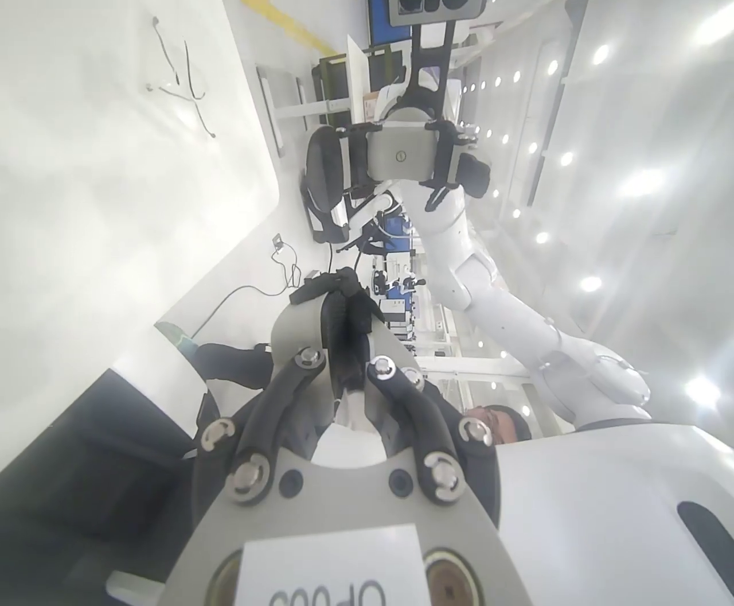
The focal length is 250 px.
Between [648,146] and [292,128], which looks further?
[648,146]

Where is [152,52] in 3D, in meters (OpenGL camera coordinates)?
(-0.216, 0.268, -0.276)

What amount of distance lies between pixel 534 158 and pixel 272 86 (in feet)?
16.566

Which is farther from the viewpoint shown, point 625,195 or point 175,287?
point 625,195

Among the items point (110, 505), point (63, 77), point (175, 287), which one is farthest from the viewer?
point (110, 505)

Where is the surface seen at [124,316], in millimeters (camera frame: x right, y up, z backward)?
(-221, -15, -247)

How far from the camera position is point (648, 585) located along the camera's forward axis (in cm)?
21.2

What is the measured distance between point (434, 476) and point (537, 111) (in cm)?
652.7

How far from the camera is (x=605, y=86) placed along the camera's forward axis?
3480 millimetres

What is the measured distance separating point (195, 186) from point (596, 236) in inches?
206.13

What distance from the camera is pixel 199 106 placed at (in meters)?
0.339

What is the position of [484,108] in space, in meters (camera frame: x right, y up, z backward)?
(2.790, 4.085, -5.434)

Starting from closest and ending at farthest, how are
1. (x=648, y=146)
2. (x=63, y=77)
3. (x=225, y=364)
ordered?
1. (x=63, y=77)
2. (x=225, y=364)
3. (x=648, y=146)

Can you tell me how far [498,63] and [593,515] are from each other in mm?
7306

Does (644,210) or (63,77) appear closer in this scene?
(63,77)

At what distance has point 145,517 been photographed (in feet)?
1.619

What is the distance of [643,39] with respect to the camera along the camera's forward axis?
3053 millimetres

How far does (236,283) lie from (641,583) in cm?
153.0

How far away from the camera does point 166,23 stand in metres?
0.292

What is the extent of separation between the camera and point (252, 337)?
1.556 m

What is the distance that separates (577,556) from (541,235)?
226.30 inches

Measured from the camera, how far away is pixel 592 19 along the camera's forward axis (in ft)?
11.639

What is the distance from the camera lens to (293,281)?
6.805 feet
